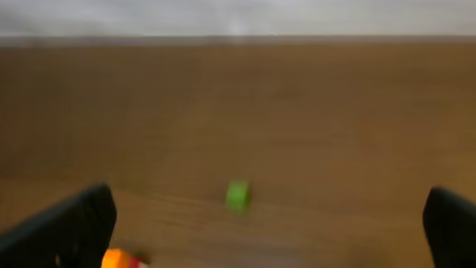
The green cube is roughly 38 mm across.
The depth at the green cube is 463 mm.
